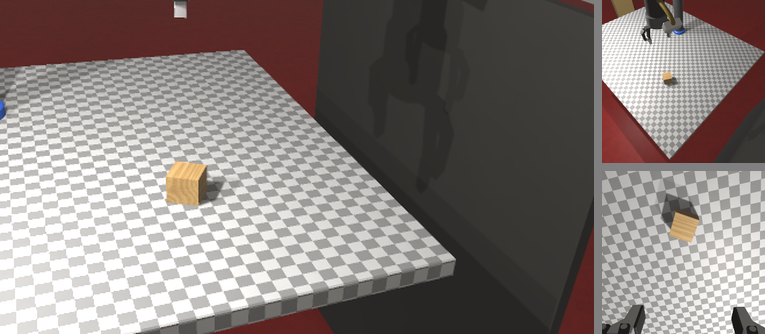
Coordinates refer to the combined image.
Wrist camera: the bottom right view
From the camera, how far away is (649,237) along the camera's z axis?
1.352 feet

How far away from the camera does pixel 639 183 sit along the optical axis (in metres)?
0.369

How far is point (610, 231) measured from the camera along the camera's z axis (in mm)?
408

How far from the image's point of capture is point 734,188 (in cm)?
37.0

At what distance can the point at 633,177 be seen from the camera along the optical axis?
1.201 feet

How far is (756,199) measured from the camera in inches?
14.83

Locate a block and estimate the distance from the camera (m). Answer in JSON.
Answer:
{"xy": [684, 225], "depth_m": 0.356}

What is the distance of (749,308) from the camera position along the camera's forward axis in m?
0.494
